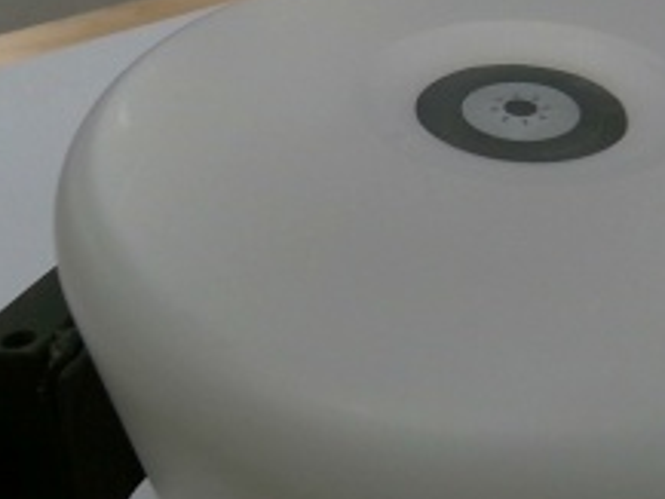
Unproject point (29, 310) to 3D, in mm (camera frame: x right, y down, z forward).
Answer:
(-35, 7, 84)

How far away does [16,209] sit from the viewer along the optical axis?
28.0cm

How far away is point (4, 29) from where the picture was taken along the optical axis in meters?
1.520

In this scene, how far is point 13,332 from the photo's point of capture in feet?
0.266

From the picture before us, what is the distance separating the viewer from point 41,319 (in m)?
0.082

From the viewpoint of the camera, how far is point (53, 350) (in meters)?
0.079

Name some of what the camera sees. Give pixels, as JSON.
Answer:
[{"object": "white round container", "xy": [534, 286]}]

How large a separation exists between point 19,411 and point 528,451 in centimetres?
5.8

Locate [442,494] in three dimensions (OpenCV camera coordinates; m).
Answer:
(0.008, 0.017, 0.046)

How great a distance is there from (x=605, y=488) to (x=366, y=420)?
1.7cm

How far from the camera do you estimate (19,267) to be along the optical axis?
0.832 ft

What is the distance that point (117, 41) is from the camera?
397mm

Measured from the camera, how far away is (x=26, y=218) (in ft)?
0.901
